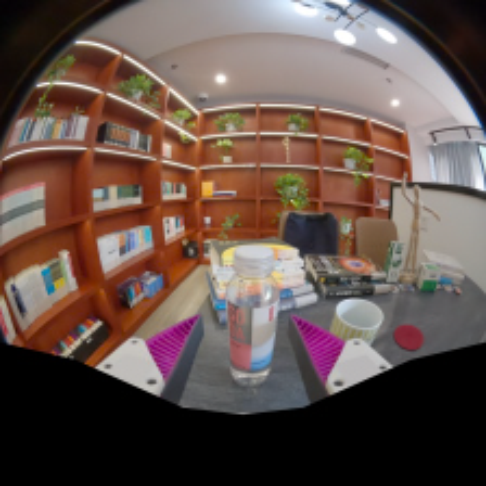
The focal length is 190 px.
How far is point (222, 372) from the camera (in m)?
0.231
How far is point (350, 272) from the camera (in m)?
0.469
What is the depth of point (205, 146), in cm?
248.3
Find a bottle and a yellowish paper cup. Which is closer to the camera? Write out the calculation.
Bottle: pixel (252, 293), depth: about 16.0 cm
Yellowish paper cup: pixel (352, 317), depth: about 24.9 cm
Depths: 16.0 < 24.9
Closer to the camera: bottle
